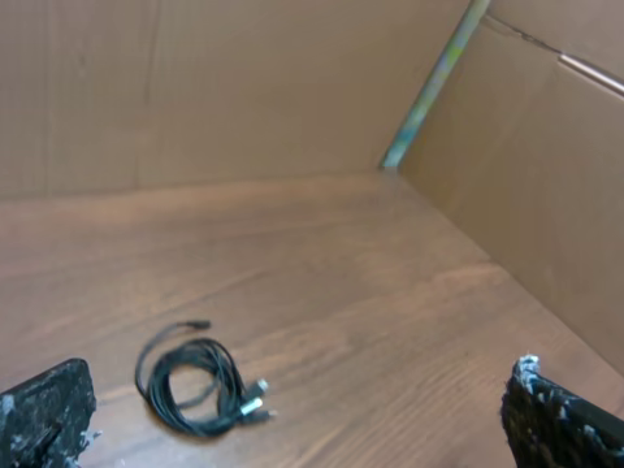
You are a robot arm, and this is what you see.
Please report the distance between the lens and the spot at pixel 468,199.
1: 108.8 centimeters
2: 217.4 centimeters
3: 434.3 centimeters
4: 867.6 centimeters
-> 1: 108.8 centimeters
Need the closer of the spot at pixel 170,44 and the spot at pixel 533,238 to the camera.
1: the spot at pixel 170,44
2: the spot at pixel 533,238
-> 1: the spot at pixel 170,44
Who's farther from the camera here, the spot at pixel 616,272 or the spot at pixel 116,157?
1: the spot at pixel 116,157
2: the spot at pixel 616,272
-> 2: the spot at pixel 616,272
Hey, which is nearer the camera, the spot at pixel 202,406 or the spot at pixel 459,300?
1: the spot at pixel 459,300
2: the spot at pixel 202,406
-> 2: the spot at pixel 202,406
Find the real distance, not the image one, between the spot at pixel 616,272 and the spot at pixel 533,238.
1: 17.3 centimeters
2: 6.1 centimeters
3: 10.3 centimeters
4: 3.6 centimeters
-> 1: 17.3 centimeters
